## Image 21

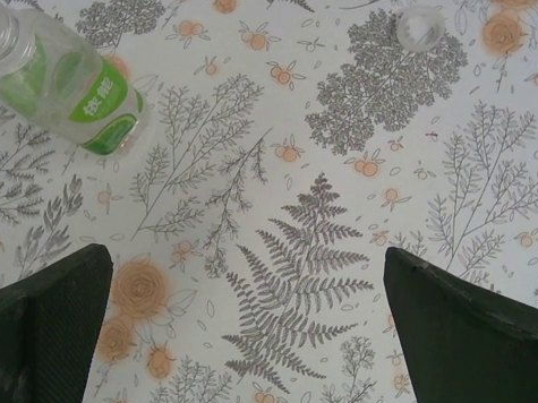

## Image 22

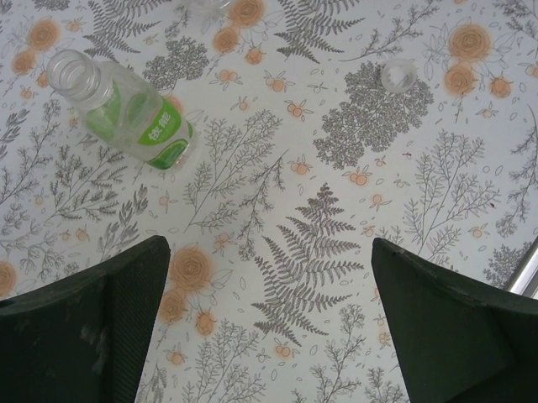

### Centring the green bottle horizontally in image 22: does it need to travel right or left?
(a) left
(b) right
(b)

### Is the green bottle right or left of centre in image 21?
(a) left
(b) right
(a)

